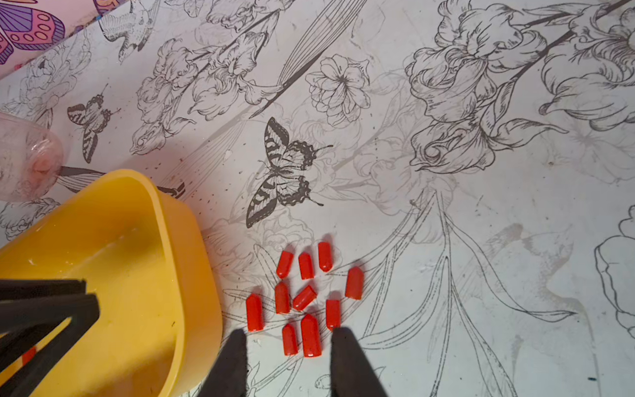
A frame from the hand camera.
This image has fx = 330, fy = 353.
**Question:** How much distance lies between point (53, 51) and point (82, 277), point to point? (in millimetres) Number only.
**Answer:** 330

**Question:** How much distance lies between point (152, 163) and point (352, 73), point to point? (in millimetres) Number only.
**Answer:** 214

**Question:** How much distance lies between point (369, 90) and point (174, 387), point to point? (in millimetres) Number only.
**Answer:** 234

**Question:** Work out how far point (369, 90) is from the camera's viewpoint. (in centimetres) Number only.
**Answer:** 26.8

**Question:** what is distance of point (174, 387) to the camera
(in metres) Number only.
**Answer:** 0.202

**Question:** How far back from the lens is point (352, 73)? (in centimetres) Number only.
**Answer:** 27.7

